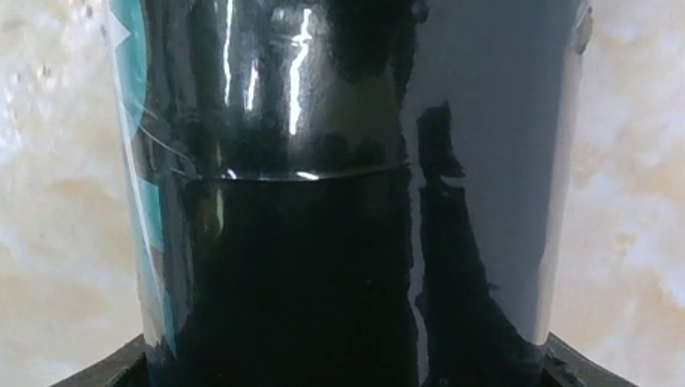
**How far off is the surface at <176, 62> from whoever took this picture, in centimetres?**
It's about 6.7 centimetres away.

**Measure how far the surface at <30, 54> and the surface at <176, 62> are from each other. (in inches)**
I get 4.8 inches.

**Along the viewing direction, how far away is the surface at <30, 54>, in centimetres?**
Roughly 16.9 centimetres.

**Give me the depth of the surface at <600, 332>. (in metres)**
0.208 metres or so.

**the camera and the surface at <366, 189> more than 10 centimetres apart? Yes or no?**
no

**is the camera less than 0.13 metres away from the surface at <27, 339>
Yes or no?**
no

